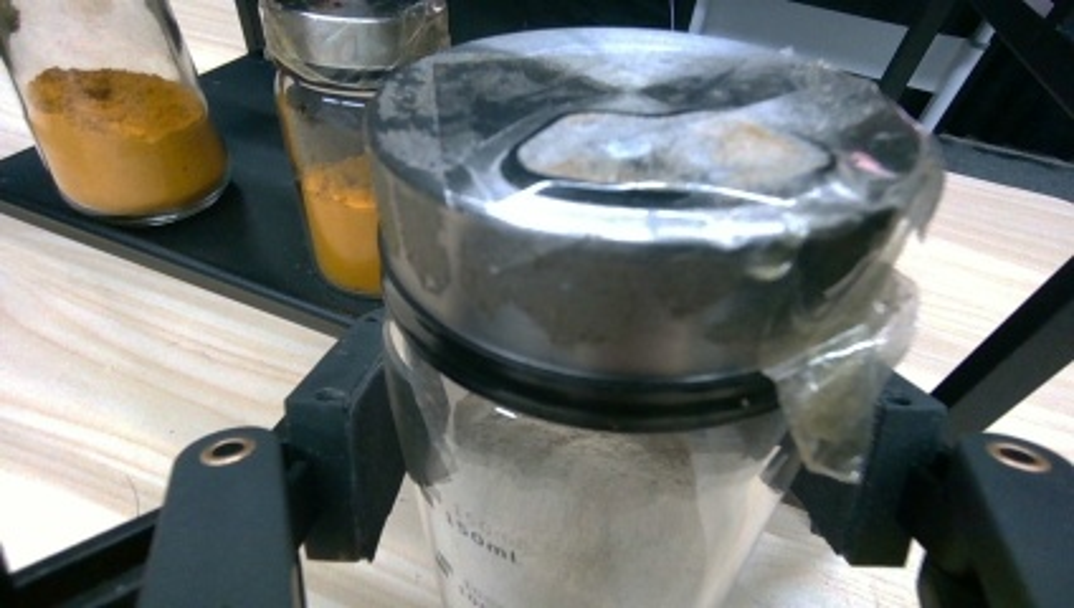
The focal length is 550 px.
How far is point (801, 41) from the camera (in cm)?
156.5
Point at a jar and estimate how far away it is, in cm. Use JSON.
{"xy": [100, 62], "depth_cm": 19.5}
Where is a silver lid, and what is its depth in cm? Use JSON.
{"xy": [338, 41], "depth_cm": 15.5}
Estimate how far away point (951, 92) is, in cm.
152.7
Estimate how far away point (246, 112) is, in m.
0.32
